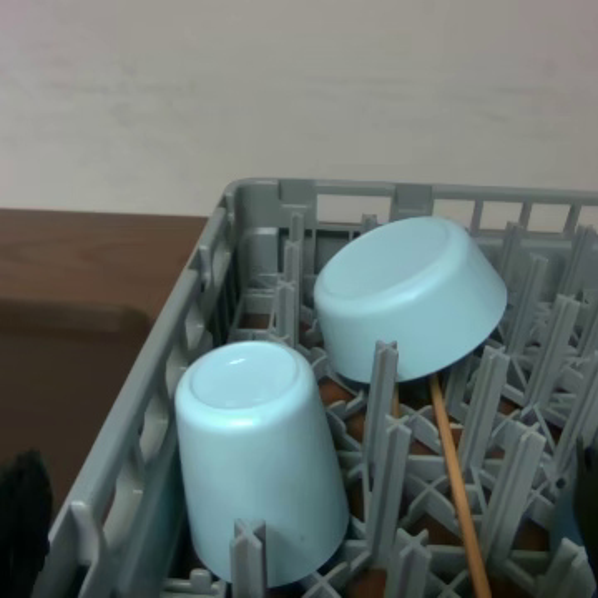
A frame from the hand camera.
<question>0.05 m of clearance, enough for the white bowl @ (411, 284)? Return a boolean.</question>
<answer>false</answer>
<question>Which is the closer of the two, the white bowl @ (411, 284) or the white cup @ (259, 462)?</question>
<answer>white cup</answer>
